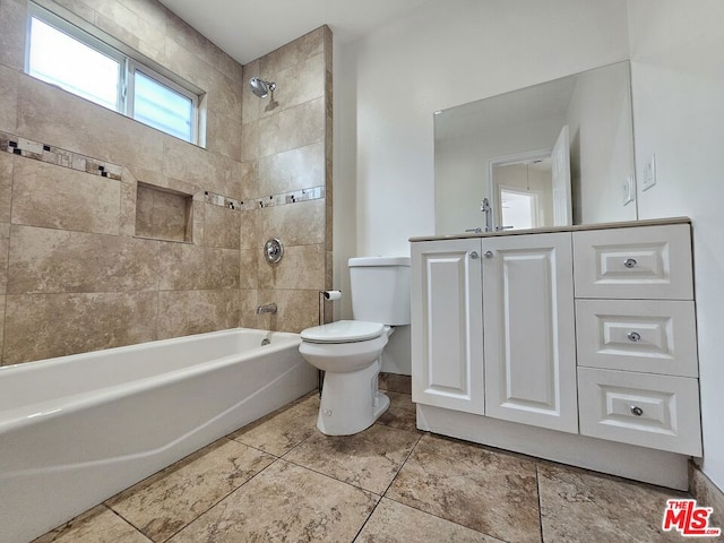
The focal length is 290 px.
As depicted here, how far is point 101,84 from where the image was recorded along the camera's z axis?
1.64m

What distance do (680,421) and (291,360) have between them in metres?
1.59

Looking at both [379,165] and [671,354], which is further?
[379,165]

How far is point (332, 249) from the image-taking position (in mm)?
1973

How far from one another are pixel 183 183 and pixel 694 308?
247 cm

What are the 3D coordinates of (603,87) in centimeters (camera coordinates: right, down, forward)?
(116, -88, 142)

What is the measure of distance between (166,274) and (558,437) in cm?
213

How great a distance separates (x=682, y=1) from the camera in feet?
3.05

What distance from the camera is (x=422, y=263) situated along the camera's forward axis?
4.29 ft

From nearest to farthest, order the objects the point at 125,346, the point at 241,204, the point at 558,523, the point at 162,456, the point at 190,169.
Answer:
the point at 558,523 → the point at 162,456 → the point at 125,346 → the point at 190,169 → the point at 241,204

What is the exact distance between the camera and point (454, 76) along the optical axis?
1.76 metres

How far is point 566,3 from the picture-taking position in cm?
149

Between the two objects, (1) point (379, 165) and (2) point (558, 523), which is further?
(1) point (379, 165)

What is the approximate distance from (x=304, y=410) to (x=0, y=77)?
201cm

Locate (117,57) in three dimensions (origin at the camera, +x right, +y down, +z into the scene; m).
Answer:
(-1.42, -1.25, 1.71)

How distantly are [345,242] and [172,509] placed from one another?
1.56 m

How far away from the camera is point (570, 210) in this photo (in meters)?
1.44

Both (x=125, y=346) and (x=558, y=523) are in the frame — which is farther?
(x=125, y=346)

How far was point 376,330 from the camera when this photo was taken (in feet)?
4.53

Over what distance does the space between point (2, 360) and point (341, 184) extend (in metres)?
1.86

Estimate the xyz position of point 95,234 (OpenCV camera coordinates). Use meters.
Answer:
(-1.36, -0.19, 1.50)

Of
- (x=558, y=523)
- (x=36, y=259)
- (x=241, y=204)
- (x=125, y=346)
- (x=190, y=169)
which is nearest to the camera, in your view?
(x=558, y=523)

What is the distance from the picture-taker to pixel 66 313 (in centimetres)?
141
